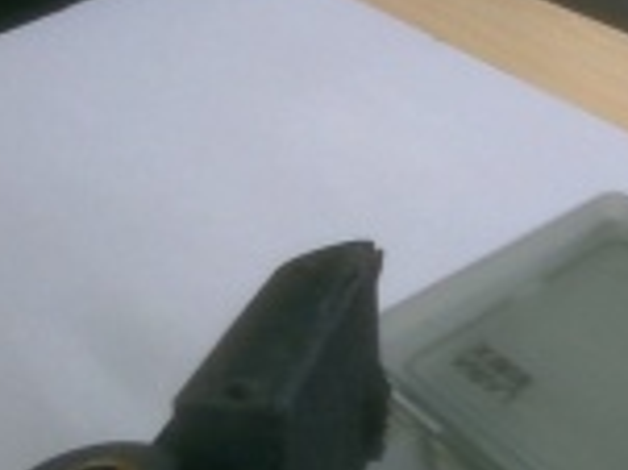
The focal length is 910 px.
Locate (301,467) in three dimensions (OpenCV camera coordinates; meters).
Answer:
(-0.001, 0.019, 0.075)

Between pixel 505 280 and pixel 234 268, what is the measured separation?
10.7cm

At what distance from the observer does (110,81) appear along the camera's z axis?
0.497 metres

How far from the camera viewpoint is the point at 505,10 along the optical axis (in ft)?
1.757

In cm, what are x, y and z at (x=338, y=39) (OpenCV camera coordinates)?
(1.5, -10.4, 49.1)

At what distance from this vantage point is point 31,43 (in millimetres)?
542

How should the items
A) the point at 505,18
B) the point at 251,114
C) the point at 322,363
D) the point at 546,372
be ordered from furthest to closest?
the point at 505,18
the point at 251,114
the point at 546,372
the point at 322,363

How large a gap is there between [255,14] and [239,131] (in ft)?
0.365

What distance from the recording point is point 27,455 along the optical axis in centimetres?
32.0

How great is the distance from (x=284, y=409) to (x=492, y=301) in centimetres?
26.1

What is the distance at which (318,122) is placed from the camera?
43.6 cm

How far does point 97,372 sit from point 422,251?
0.404 ft

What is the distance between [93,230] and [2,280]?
0.039 meters

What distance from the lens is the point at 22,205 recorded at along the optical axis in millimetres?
427

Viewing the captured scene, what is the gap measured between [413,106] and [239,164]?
85 mm

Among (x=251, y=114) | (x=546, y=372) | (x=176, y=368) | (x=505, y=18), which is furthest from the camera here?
(x=505, y=18)

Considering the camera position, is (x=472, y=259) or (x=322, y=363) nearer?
(x=322, y=363)

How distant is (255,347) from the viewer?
0.263 feet

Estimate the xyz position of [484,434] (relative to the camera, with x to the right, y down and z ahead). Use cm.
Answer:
(5.4, 6.4, 28.3)

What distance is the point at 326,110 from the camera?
0.443 metres

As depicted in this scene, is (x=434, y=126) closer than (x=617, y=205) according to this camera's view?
No

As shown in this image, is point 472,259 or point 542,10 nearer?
point 472,259

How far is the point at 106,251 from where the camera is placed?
0.391 m
